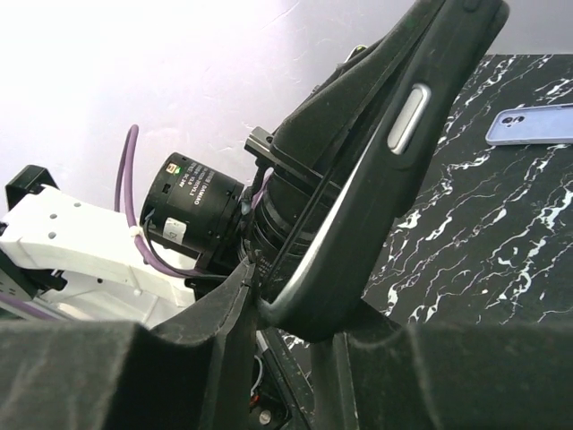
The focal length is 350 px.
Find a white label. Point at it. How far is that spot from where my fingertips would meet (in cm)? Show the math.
Where the fingertips would meet: at (283, 265), depth: about 14.9 cm
White label: at (174, 230), depth: about 21.6 cm
Forward = object depth - fingertip depth = 21.6 - 14.9 = 6.7 cm
Right of the fingertips: about -6.8 cm
Down from the fingertips: about -1.2 cm
Straight-line distance = sqrt(forward^2 + right^2 + down^2) = sqrt(6.7^2 + (-6.8)^2 + (-1.2)^2) = 9.6 cm
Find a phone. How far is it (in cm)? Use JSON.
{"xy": [538, 124], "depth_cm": 54.7}
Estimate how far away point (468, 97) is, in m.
0.696
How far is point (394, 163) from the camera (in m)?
0.080
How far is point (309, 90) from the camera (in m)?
0.730
